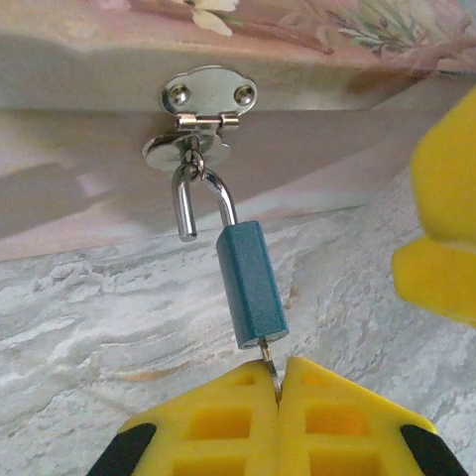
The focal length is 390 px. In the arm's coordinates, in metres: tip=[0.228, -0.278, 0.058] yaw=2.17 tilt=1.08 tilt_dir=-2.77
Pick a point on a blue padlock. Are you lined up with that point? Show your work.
Blue padlock: at (252, 283)
Spot straight below the gripper: (277, 385)
Gap right in the image ≈ -0.015 m
Gap up in the image ≈ 0.014 m
Image right, in the arm's axes = (cos(yaw), sin(yaw)) = (cos(2.17), sin(2.17)) = (-0.564, 0.826)
Image up, in the arm's axes = (-sin(yaw), cos(yaw)) = (-0.826, -0.564)
Move = gap right × image right + gap up × image up = -0.015 × (-0.564, 0.826) + 0.014 × (-0.826, -0.564) = (-0.003, -0.020) m
Target = tip + move = (0.228, -0.278) + (-0.003, -0.020) = (0.225, -0.298) m
Length of the move = √((-0.003)² + (-0.020)²) = 0.02022 m
Lined up (within 0.02 m)? 0.02022 ≥ 0.02, so no
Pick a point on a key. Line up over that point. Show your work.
Key: at (269, 359)
Spot straight below the gripper: (277, 385)
Gap right in the image ≈ -0.005 m
Gap up in the image ≈ 0.003 m
Image right, in the arm's axes = (cos(yaw), sin(yaw)) = (cos(2.17), sin(2.17)) = (-0.564, 0.826)
Image up, in the arm's axes = (-sin(yaw), cos(yaw)) = (-0.826, -0.564)
Move = gap right × image right + gap up × image up = -0.005 × (-0.564, 0.826) + 0.003 × (-0.826, -0.564) = (0.000, -0.006) m
Target = tip + move = (0.228, -0.278) + (0.000, -0.006) = (0.228, -0.284) m
Length of the move = √(0.000² + (-0.006)²) = 0.006 m
Lined up before the move (within 0.02 m)? 0.006 < 0.02, so yes
